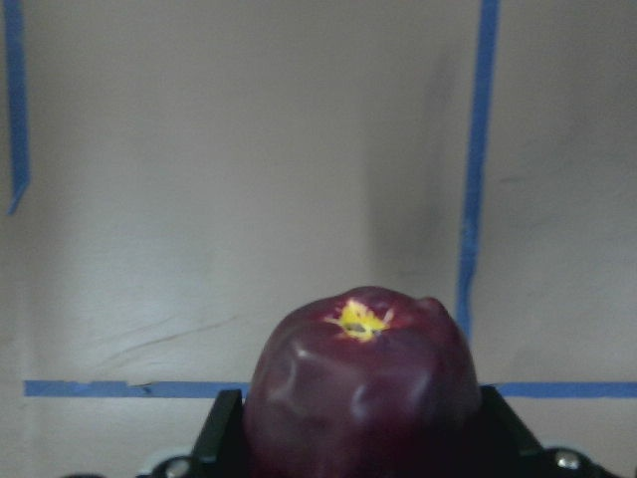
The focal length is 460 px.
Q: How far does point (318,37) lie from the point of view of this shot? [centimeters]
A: 23.6 cm.
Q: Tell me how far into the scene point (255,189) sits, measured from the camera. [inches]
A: 9.8 in.
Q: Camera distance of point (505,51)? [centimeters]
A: 23.8 cm.
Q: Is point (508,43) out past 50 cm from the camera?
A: No.
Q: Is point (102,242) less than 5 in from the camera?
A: No.
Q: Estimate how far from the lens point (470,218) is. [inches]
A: 9.9 in.
